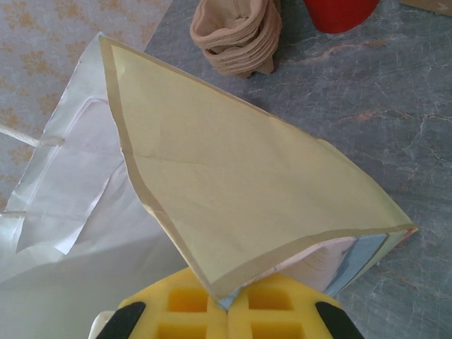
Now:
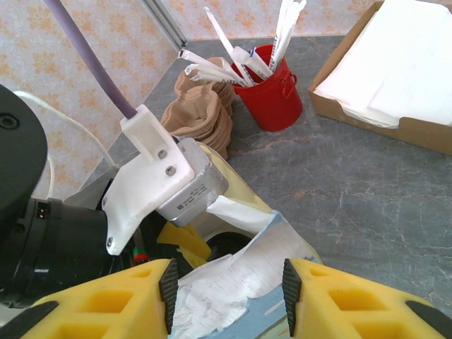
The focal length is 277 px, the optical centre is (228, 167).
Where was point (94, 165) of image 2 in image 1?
hidden
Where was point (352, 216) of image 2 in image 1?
[435, 147]
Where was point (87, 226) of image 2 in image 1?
moved
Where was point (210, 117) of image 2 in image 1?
[255, 14]
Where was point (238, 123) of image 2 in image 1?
[288, 23]
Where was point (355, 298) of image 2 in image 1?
on the gripper
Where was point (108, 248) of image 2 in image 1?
moved
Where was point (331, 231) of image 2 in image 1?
[403, 164]
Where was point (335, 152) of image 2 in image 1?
[422, 59]
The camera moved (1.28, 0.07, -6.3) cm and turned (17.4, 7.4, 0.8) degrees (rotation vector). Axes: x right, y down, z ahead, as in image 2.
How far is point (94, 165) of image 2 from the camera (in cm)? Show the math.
Match in image 1: hidden, so can't triangulate
Depth ≈ 80.5 cm
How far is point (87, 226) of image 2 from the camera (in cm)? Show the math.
Match in image 1: it moved, so can't triangulate
Depth ≈ 16.1 cm
